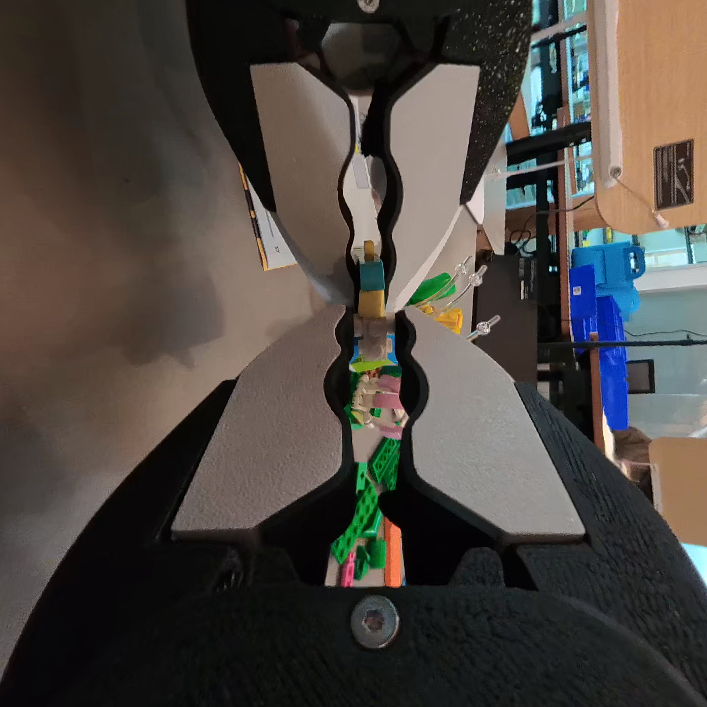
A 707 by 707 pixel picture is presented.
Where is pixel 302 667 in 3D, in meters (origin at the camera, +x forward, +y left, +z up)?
(0.048, 0.005, -0.035)

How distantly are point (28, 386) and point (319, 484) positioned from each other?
0.097m

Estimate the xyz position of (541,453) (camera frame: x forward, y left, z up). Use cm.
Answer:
(7.5, -3.6, -1.9)

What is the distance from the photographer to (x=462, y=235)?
0.490 meters

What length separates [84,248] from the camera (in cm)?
13.2

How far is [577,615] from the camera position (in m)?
0.050

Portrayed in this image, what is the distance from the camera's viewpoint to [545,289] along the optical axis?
1750 millimetres

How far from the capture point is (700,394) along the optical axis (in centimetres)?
306.5

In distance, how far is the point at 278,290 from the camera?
0.207m

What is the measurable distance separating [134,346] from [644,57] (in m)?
0.552

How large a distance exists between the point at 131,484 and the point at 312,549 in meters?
0.034

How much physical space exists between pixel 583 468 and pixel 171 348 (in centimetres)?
14.0

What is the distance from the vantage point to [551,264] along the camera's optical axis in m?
1.822

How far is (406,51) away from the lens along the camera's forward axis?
0.118 meters

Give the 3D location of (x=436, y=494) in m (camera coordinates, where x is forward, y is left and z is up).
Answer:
(0.070, -0.015, -0.024)

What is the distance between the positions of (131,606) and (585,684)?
57 mm

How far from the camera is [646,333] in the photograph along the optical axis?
3.328m
